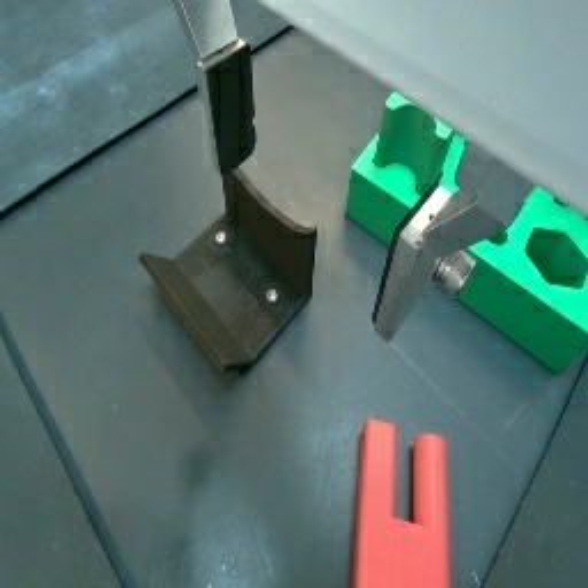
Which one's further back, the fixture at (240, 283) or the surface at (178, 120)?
the surface at (178, 120)
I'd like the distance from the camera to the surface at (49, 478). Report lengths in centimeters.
about 25.8 centimeters
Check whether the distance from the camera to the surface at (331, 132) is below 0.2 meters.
no
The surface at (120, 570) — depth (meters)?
about 0.249 meters
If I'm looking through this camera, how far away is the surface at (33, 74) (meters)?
about 0.397 meters
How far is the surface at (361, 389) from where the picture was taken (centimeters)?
about 30.8 centimeters
